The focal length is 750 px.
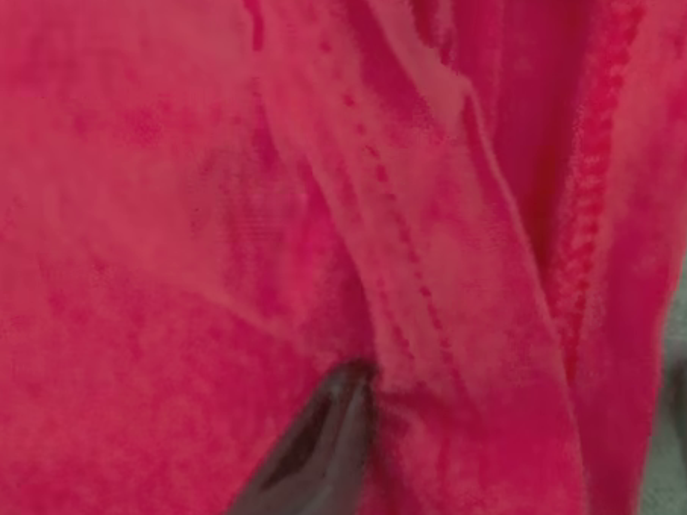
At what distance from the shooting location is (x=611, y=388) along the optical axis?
0.08 metres

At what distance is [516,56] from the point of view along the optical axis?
80 millimetres

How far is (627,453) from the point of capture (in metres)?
0.08

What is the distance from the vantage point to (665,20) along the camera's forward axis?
72mm

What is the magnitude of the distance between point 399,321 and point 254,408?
0.03 meters

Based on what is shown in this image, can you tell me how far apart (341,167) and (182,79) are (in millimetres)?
24

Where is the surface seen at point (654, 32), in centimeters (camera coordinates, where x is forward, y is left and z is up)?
(7.3, -3.2, 2.3)

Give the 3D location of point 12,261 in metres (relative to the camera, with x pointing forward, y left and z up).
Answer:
(0.111, 0.043, -0.001)

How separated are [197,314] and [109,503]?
0.105 feet

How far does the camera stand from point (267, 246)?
0.311 ft

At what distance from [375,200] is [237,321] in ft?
0.09

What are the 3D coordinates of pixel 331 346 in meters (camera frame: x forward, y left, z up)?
(0.096, 0.001, -0.011)

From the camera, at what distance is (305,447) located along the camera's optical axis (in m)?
0.09

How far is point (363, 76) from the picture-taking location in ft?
0.27

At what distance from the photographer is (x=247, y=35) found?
0.295 ft

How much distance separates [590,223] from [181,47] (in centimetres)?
5.2

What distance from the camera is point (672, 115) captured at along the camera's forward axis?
0.07 meters

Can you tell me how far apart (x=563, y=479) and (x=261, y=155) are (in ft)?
0.17
